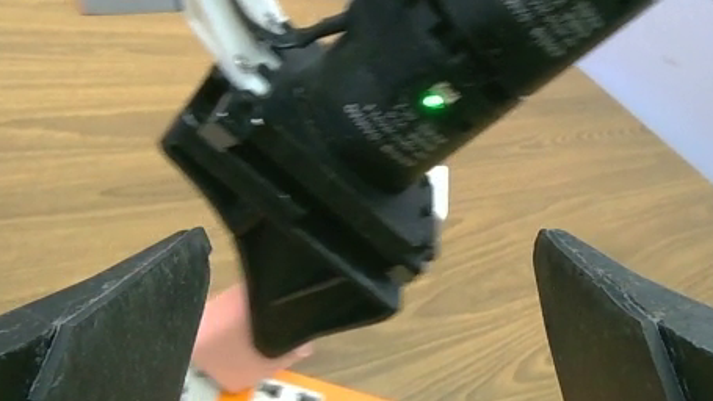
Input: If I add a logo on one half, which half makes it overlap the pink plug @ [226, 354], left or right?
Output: Left
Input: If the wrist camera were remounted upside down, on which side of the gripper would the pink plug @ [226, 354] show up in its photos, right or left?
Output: Right
